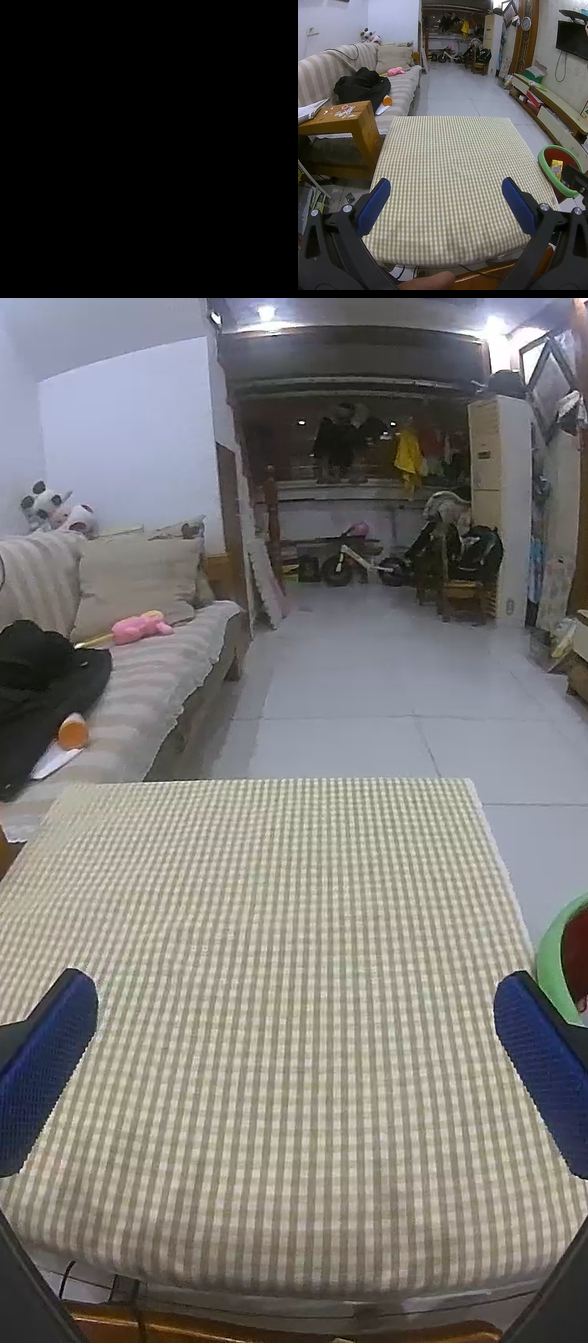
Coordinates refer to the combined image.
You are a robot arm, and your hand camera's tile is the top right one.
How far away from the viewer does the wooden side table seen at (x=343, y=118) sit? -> about 12.3 inches
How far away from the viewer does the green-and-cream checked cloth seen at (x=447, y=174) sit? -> about 14.9 inches
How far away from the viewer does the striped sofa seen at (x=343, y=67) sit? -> about 29.3 inches
